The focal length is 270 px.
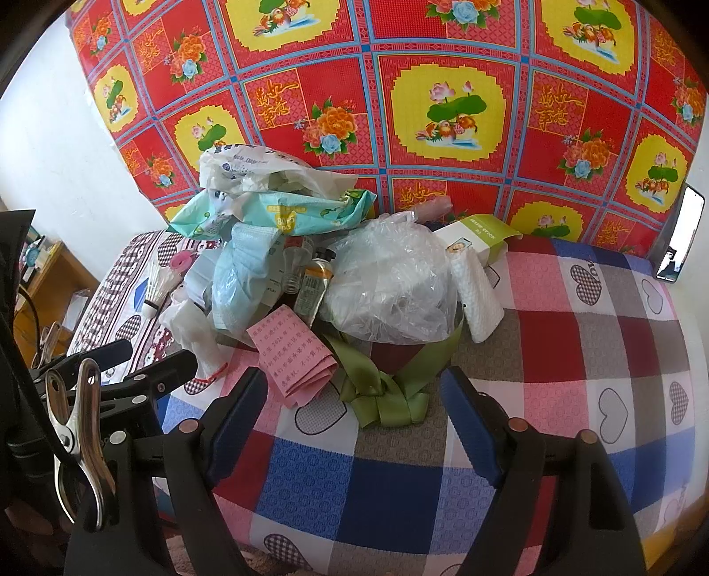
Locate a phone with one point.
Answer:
(680,234)

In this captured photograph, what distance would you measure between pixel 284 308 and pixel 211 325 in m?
0.09

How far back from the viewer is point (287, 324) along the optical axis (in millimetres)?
236

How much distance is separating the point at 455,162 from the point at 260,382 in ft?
0.94

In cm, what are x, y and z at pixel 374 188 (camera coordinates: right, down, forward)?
(2.3, -13.6, 32.0)

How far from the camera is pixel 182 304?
231 millimetres

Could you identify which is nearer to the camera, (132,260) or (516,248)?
(516,248)

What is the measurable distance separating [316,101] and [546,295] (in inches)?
12.84

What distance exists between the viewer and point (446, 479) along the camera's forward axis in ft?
0.59

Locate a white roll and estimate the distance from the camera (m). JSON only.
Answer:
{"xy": [479, 301], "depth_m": 0.218}

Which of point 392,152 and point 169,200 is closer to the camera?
point 392,152

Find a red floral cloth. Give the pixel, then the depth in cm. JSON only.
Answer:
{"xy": [443, 89], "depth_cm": 19.3}

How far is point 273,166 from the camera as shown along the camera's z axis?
0.20 m

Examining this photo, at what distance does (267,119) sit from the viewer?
25.2 centimetres

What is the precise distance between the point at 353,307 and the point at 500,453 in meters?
0.17

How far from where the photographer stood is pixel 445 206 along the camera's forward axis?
0.30 m

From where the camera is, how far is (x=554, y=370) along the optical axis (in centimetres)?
20.9

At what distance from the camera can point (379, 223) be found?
257mm

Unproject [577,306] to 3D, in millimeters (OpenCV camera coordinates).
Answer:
(251, 9, 235)

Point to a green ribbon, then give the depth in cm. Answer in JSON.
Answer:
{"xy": [385, 394], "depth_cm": 22.5}

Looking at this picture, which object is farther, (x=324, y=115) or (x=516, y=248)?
(x=516, y=248)
